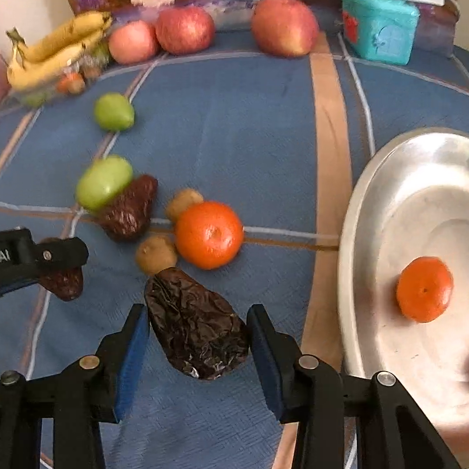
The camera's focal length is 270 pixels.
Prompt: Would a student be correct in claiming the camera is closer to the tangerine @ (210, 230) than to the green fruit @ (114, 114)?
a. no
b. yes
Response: b

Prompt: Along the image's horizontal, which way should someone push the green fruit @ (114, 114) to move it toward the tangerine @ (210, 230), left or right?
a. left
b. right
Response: b

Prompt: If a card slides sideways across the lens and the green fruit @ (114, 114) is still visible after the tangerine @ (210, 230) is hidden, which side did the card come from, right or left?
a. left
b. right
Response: b

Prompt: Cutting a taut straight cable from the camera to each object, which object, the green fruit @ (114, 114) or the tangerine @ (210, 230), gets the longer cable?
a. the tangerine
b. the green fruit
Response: b

